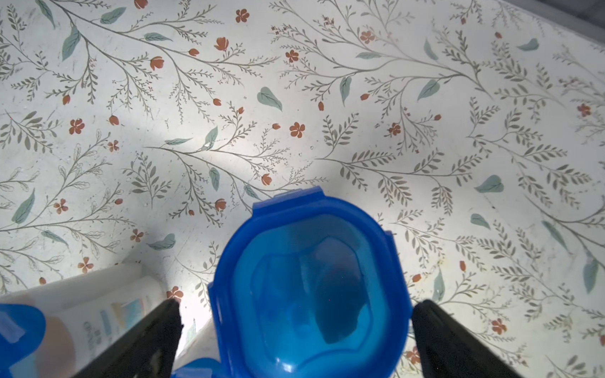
(1) Where along the depth axis is the labelled cream bottle at (100, 323), counting from the camera?
A: 29.3 cm
B: 4.8 cm
C: 16.0 cm
D: 8.8 cm
Solution: C
(2) Tell me how far into the scene the spot at pixel (113, 155) sits, measured from the camera.
A: 25.2 cm
B: 16.9 cm
Solution: A
(3) The spot at pixel (481, 179) — depth?
A: 26.6 cm
B: 16.9 cm
Solution: A
(4) How far apart are the spot at pixel (481, 179) and the spot at pixel (581, 208) in real space, point to point?
A: 29.8 cm
B: 48.4 cm
C: 18.4 cm
D: 11.3 cm
Solution: D
